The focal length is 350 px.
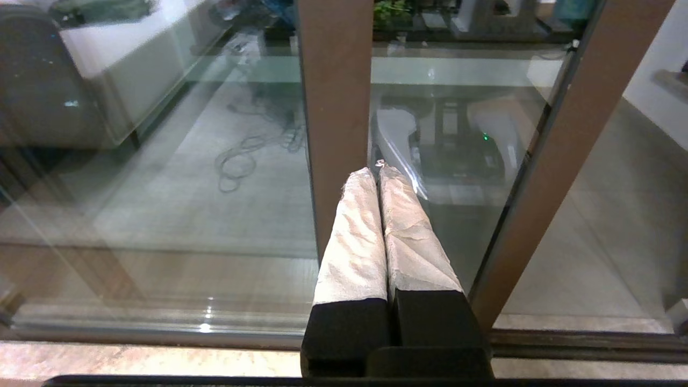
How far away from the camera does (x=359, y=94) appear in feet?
1.00

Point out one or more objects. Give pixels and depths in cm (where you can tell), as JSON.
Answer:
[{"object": "brown stile", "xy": [336, 108], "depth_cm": 31.2}, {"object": "floor track", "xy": [591, 344]}]

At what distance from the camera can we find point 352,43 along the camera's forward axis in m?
0.27

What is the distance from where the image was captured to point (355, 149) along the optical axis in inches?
13.63
